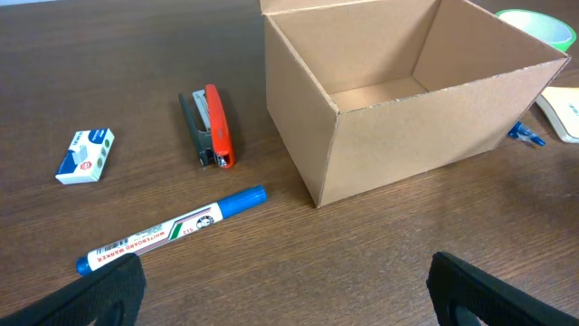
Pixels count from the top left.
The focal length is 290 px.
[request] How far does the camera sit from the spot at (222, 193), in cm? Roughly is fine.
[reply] 25 centimeters
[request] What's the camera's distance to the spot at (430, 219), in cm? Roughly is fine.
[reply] 24 centimeters
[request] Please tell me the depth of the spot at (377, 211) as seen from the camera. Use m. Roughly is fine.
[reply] 0.24 meters
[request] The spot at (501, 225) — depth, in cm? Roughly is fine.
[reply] 24 centimeters
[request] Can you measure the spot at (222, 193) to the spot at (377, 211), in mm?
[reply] 131 millimeters
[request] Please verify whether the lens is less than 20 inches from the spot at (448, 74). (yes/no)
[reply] yes
